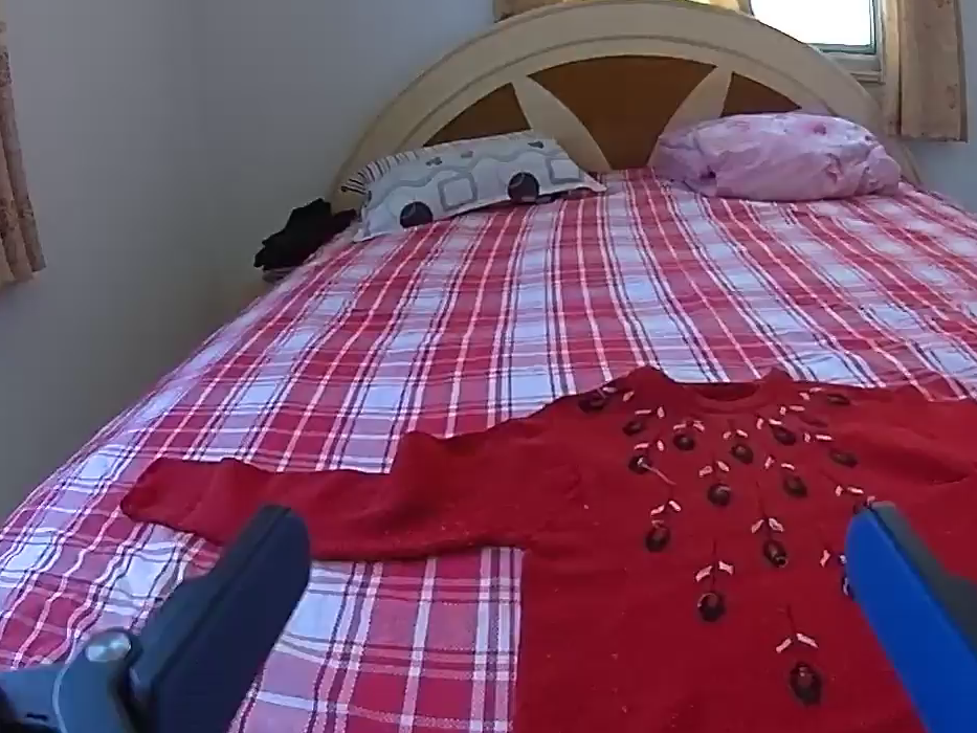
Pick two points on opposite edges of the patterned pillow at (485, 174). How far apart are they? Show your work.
Physical size ≈ 52.9 cm
Edge pixels: (365, 199), (570, 158)
Apparent size = sqrt((570 - 365)^2 + (199 - 158)^2) = 209 px
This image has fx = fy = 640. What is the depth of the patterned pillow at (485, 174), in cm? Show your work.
Depth = focal length * physical size / apparent size = 640 * 52.9 / 209 = 162.0 cm
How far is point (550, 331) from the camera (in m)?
0.838
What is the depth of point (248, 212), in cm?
207.4
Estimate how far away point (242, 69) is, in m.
1.890
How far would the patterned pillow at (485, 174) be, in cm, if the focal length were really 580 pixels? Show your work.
Depth = focal length * physical size / apparent size = 580 * 52.9 / 209 = 146.8 cm
